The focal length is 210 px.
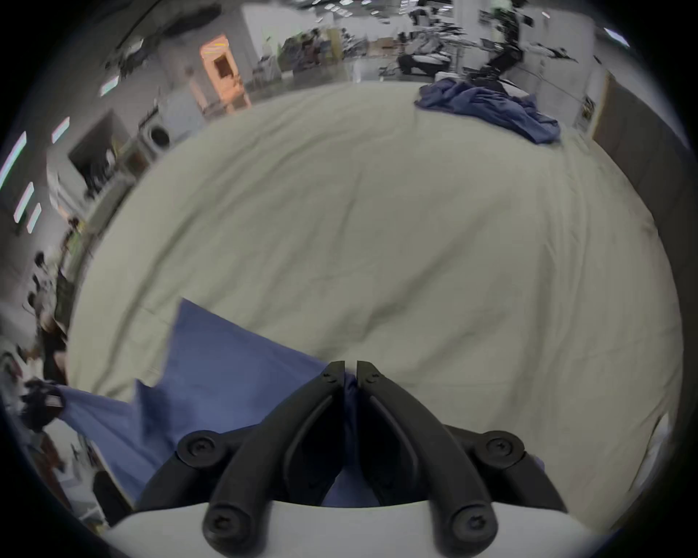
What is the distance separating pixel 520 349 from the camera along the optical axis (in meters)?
0.10

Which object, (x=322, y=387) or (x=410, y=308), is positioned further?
(x=410, y=308)

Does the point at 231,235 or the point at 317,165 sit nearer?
the point at 231,235

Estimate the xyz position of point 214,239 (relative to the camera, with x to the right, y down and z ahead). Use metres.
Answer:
(-0.144, -0.042, 0.189)

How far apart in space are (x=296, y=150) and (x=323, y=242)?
174 millimetres

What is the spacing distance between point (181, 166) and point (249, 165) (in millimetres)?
337

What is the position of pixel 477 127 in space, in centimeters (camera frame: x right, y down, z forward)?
(19.9, -23.6, 22.2)

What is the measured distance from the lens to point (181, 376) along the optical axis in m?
0.13

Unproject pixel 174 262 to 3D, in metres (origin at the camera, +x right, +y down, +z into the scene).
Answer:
(-0.210, -0.020, 0.191)

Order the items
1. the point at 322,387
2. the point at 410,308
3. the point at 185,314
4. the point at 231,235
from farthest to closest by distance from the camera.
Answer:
the point at 231,235, the point at 185,314, the point at 410,308, the point at 322,387

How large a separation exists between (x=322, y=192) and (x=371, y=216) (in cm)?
5.9

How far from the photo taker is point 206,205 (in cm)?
22.6

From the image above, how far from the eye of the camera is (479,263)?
0.13 m

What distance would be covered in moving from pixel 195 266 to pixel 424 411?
23.1 centimetres

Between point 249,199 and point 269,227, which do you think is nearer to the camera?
point 269,227

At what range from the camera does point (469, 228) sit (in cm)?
14.4

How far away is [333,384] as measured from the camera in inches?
3.29

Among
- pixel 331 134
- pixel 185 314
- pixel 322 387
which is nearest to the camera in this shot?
pixel 322 387

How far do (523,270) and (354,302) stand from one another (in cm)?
13.2

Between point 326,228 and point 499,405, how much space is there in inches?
7.09

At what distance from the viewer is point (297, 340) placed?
0.427 feet

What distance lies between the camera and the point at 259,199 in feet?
0.66

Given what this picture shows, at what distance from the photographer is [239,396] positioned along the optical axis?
11.6 centimetres
